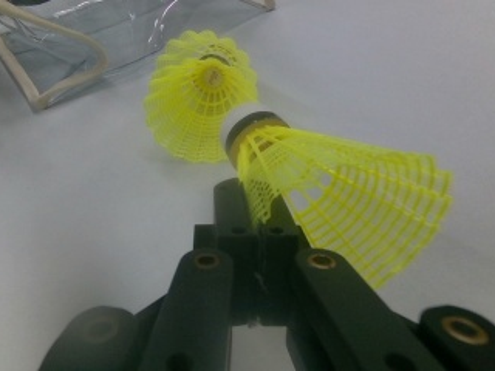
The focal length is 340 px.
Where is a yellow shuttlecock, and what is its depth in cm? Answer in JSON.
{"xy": [203, 82], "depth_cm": 21.6}
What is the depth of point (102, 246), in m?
0.175
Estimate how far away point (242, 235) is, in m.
0.079
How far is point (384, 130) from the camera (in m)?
0.202
